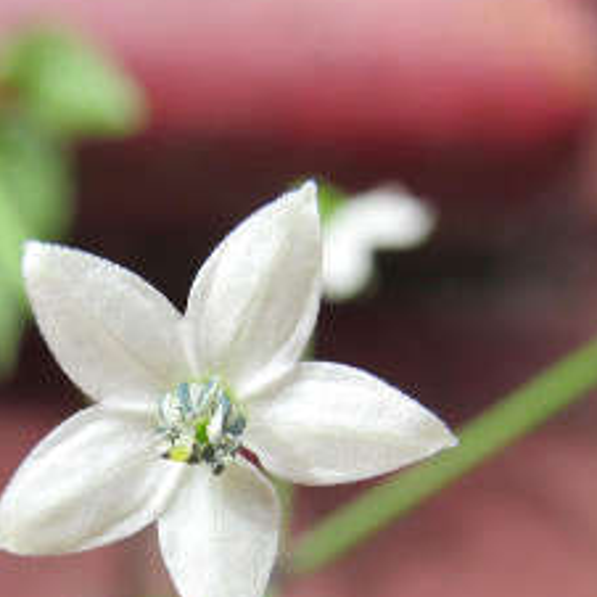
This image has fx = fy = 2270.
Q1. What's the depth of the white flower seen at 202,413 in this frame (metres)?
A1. About 0.099 m from the camera.

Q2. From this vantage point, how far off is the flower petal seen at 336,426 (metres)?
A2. Estimated at 0.096 m.

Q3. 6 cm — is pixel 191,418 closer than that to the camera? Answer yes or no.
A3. No.

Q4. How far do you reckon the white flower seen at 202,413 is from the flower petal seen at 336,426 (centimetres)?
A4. Best guess: 0.6 cm.

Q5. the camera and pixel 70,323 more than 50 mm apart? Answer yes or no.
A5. Yes.

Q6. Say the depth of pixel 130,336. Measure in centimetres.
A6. Pixel 130,336 sits about 9.8 cm away.

